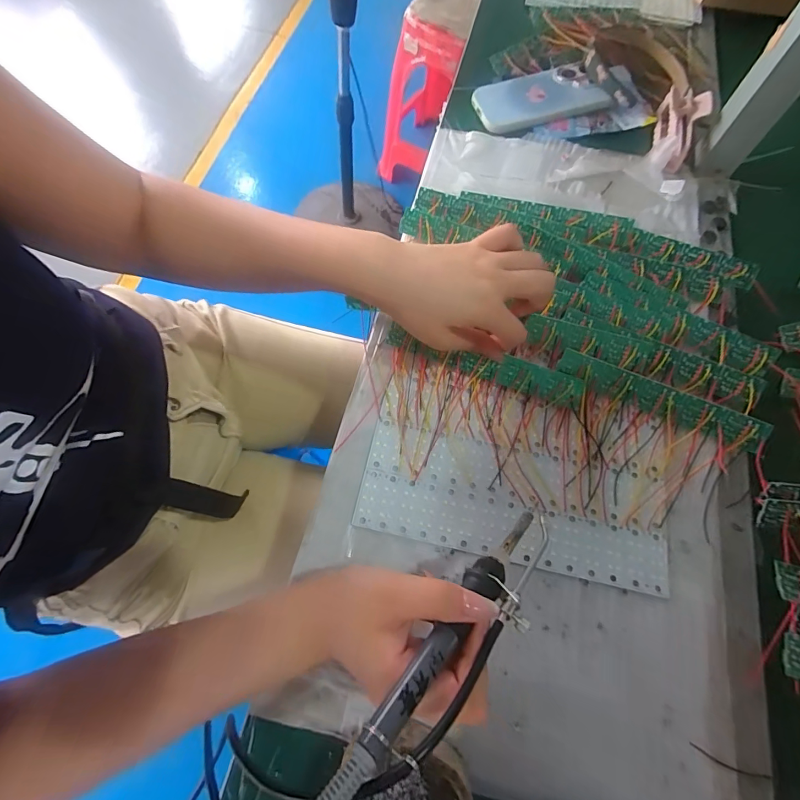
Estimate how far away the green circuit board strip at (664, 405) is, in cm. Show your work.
Opposite edges: (558, 360), (765, 441)
Real size ≈ 18.9 cm
Apparent size = √((765 - 558)² + (441 - 360)²) = 222 px
Focal length ≈ 420 px
Distance = focal length · real size / apparent size = 420 · 18.9 / 222 = 35.8 cm
